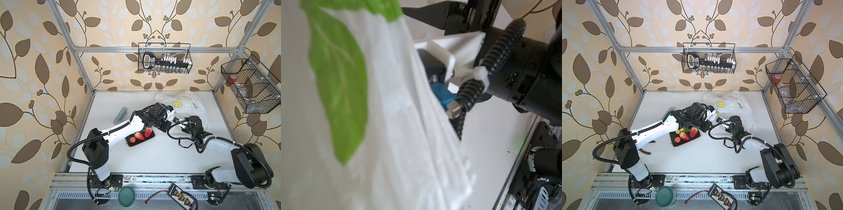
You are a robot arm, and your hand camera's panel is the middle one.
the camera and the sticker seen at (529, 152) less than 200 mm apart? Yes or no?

no

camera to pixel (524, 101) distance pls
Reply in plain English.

139 mm or so.

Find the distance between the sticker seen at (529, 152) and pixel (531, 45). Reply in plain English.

Around 310 mm, point to point.

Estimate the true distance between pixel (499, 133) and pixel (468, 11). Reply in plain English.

About 275 mm.

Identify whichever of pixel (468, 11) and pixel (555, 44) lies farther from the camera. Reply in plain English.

Pixel (468, 11) is the farther one.

